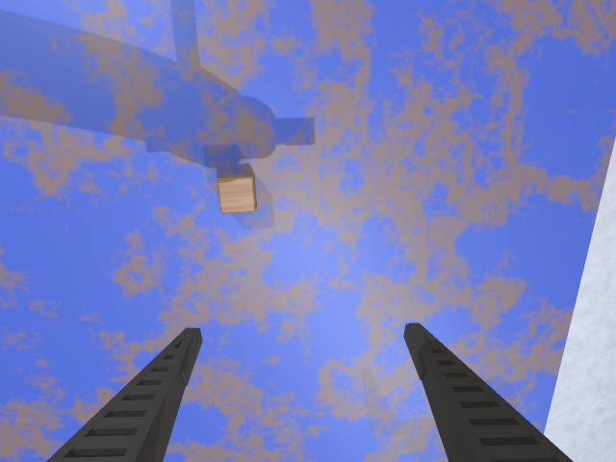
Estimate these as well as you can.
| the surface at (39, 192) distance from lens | 28.6 cm |
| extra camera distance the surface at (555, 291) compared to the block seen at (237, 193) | 10.9 cm |
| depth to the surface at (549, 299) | 38.9 cm |
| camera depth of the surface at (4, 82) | 26.1 cm |
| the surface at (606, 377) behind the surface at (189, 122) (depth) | 121.1 cm |
